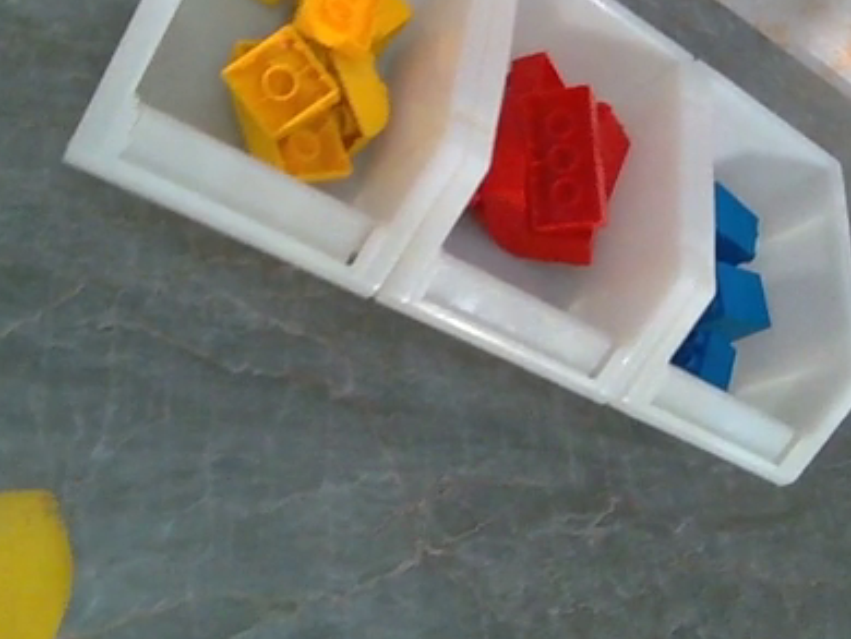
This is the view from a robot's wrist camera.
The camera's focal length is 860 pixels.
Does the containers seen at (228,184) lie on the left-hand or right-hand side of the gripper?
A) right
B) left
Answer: B)
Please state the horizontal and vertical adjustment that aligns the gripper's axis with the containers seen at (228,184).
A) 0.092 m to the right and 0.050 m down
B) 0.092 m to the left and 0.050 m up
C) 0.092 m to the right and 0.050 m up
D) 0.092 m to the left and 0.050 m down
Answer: D)
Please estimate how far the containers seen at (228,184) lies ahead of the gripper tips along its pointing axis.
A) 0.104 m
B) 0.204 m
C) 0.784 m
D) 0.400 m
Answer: B)
